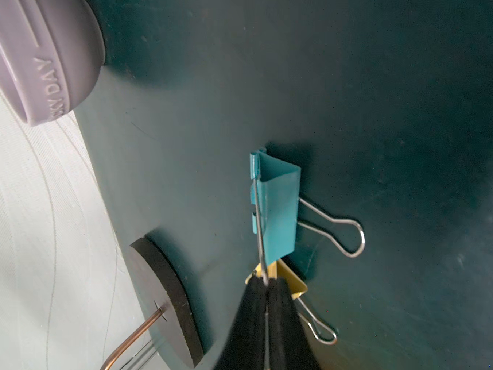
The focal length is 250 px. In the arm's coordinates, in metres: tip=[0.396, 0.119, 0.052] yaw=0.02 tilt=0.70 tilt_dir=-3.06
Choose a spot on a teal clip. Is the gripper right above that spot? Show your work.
Teal clip: at (278, 211)
Where the gripper would land: (314, 230)
Error right in the picture ~ -0.013 m
Error up in the picture ~ 0.014 m
Picture right, in the arm's axes = (cos(yaw), sin(yaw)) = (cos(0.02), sin(0.02)) = (1.000, 0.020)
Picture up, in the arm's axes = (-sin(yaw), cos(yaw)) = (-0.020, 1.000)
Move = error right * picture right + error up * picture up = -0.013 * (1.000, 0.020) + 0.014 * (-0.020, 1.000) = (-0.013, 0.014) m
New position = tip + move = (0.396, 0.119) + (-0.013, 0.014) = (0.383, 0.133) m
Distance to move = sqrt((-0.013)**2 + 0.014**2) = 0.019 m
Lined up (within 0.02 m)? 0.019 < 0.02, so yes
